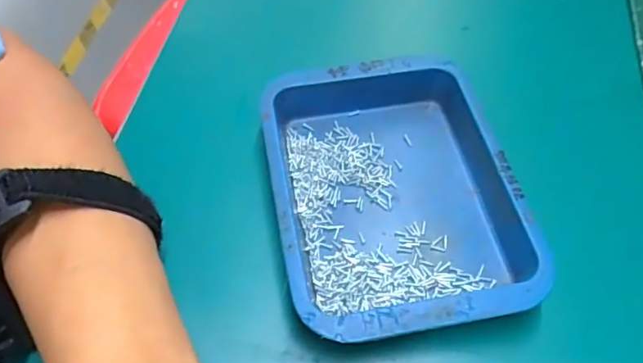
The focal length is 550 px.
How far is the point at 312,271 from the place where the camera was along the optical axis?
26.8 cm

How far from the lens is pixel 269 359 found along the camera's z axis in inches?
9.86

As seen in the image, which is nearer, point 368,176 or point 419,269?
point 419,269

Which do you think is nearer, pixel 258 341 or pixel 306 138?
pixel 258 341

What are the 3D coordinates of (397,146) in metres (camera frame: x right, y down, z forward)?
(0.043, -0.020, 0.314)

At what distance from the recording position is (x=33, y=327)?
207 millimetres

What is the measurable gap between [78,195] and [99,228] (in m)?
0.02

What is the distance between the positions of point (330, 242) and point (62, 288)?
4.96 inches

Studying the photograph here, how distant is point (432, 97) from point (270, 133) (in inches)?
4.05

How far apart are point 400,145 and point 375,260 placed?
2.95 inches

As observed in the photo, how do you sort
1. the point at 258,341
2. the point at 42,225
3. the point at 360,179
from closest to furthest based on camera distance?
the point at 42,225 < the point at 258,341 < the point at 360,179

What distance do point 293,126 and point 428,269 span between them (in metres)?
0.11

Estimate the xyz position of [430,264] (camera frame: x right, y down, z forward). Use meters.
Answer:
(0.054, 0.041, 0.273)

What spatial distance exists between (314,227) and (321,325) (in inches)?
2.39

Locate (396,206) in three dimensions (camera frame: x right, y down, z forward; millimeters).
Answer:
(40, 13, 293)

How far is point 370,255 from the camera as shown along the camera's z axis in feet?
0.89

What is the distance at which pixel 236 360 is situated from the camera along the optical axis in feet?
0.82

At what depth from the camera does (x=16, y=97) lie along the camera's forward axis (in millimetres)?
265

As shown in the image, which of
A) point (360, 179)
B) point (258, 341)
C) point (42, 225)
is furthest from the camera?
point (360, 179)

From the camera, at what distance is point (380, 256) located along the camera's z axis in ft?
0.90

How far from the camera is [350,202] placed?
293 mm

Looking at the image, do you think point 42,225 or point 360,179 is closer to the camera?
point 42,225

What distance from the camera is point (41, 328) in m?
0.20
